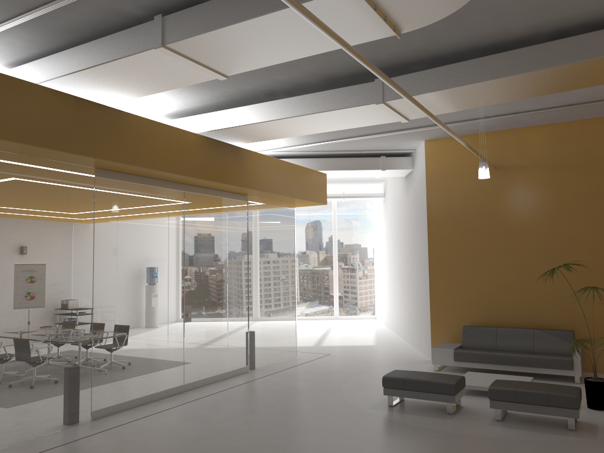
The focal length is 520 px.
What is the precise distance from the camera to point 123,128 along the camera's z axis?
6772 mm

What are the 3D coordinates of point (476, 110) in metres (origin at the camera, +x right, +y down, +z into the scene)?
(2.93, -1.95, 8.79)

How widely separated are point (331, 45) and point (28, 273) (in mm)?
4287

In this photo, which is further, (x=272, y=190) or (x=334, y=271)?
(x=334, y=271)

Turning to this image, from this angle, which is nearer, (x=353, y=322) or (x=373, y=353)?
(x=373, y=353)

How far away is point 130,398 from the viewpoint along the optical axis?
7275 mm

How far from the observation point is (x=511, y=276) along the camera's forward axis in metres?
9.88

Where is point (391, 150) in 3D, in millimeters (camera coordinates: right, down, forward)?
(2019, -1701, 11738)

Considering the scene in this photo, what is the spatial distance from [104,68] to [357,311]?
567 inches

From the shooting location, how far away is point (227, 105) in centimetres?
830

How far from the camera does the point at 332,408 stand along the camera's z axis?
23.4 ft

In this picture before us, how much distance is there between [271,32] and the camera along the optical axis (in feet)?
15.9

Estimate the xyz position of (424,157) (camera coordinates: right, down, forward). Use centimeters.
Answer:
(255, -145, 1092)

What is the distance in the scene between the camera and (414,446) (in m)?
5.61

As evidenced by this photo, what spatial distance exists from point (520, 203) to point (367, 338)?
5660 millimetres

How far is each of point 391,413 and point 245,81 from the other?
4.88 metres

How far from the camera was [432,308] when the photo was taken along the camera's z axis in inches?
417

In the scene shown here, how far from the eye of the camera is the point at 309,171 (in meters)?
11.0

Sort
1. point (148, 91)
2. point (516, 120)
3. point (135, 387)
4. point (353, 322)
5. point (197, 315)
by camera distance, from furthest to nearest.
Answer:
point (353, 322), point (516, 120), point (197, 315), point (135, 387), point (148, 91)

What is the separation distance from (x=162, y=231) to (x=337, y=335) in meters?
7.69

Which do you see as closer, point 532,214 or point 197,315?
point 197,315

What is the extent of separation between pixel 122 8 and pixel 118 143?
1.97 metres

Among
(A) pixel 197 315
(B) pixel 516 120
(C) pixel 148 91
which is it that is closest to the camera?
(C) pixel 148 91
